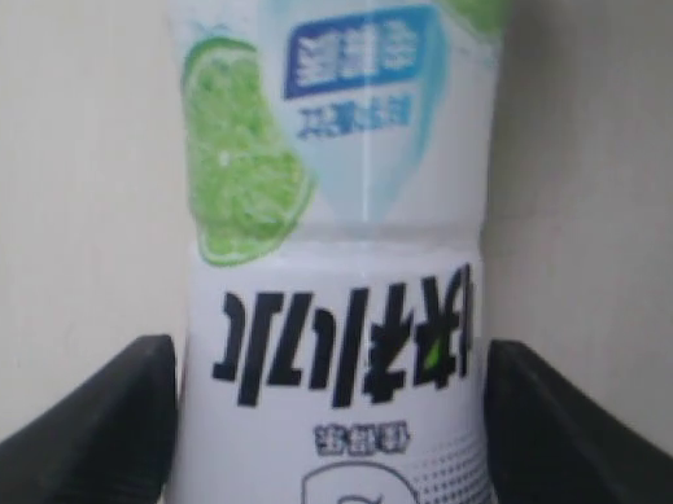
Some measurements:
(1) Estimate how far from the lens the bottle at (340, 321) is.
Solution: 9.9 centimetres, roughly.
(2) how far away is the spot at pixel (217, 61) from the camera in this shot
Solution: Its depth is about 9.9 centimetres.
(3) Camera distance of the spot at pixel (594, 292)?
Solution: About 13.2 centimetres.
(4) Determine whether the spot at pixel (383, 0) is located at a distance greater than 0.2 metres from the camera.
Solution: no
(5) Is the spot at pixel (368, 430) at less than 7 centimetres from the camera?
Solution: no
